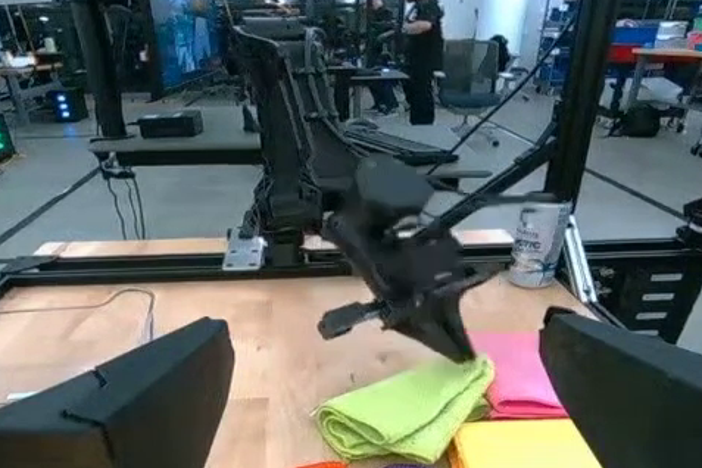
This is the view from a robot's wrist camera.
What's the physical length of the green cloth in inches? Answer in a sentence.
It's 5.8 inches long.
depth of the green cloth
I need it in inches. Answer in a sentence.
I'd estimate 16.2 inches.
